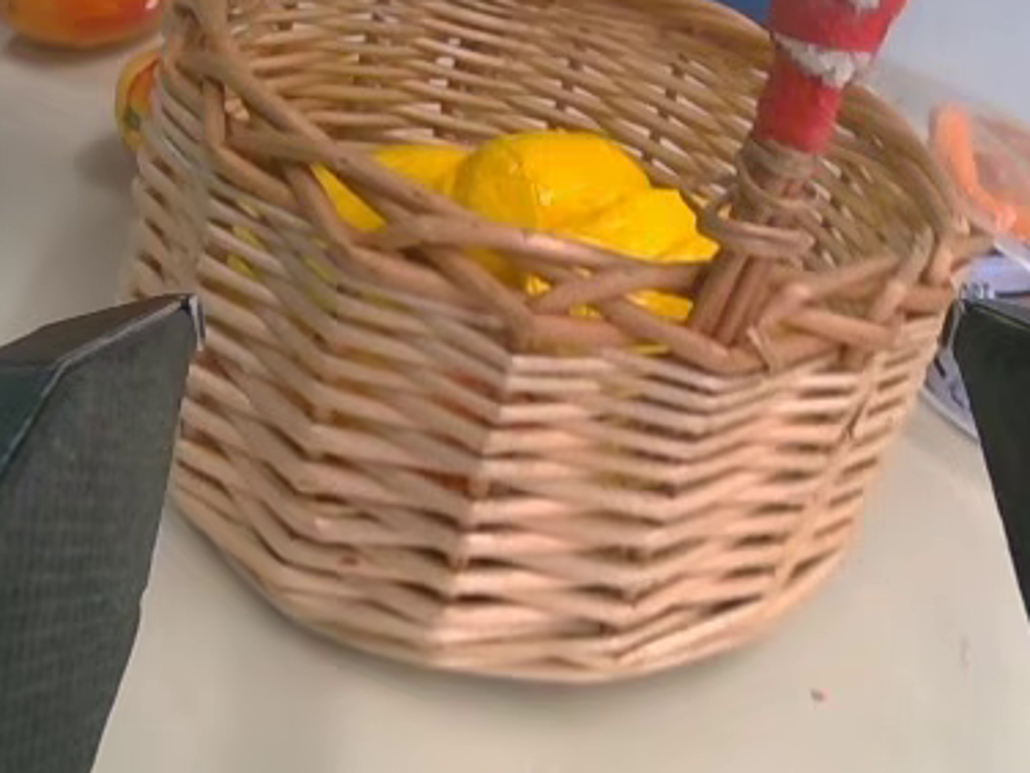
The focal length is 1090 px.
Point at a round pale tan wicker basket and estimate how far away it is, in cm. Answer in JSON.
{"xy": [467, 475], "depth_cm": 19.9}
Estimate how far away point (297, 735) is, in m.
0.21
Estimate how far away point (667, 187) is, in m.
0.37
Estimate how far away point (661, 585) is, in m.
0.22
